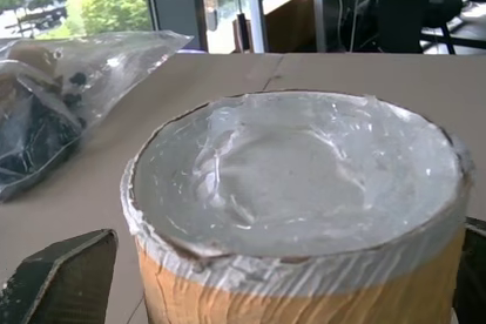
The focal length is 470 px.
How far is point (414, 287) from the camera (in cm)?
6.2
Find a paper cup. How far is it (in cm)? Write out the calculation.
Pixel: (296, 218)
Opposite edges: (146, 293), (451, 293)
Size in pixels = 451 - 146 = 305 px
True size ≈ 4.6 cm
Depth = focal length × true size / size in pixels = 470 × 4.6 / 305 = 7.1 cm
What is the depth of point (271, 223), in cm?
6.6
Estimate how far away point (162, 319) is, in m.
0.071
